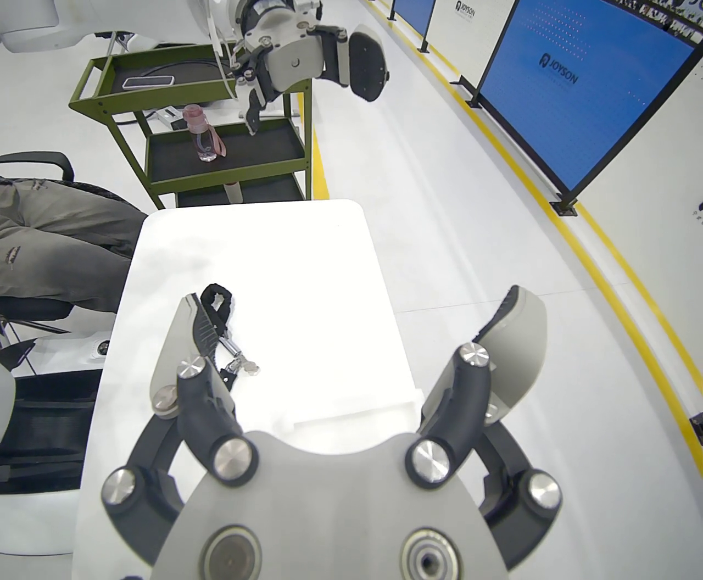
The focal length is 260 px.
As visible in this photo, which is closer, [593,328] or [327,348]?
[327,348]

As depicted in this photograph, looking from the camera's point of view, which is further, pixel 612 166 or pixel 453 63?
pixel 453 63

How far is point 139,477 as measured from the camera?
0.07 meters

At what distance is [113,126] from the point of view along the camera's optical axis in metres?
0.77

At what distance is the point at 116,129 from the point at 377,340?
0.99 m

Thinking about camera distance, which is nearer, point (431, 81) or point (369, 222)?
point (369, 222)

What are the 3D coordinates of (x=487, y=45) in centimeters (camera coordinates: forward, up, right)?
(215.8, 206.8, 132.4)

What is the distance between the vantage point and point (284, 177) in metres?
1.38

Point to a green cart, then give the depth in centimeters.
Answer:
(234, 173), 101.8 centimeters

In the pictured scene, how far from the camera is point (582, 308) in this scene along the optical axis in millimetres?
1371

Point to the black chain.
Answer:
(217, 300)

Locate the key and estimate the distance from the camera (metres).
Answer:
(245, 366), 0.508 metres

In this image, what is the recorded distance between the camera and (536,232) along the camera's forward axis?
5.388 feet

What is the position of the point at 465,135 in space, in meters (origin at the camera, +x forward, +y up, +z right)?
(2.167, 1.213, 1.073)

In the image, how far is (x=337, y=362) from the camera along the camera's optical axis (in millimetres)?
529

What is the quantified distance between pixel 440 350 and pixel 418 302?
250mm

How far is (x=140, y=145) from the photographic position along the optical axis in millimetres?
1815

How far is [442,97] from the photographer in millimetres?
2514

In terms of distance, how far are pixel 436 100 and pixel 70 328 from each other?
3.18 m

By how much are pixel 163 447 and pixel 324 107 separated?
2.58m
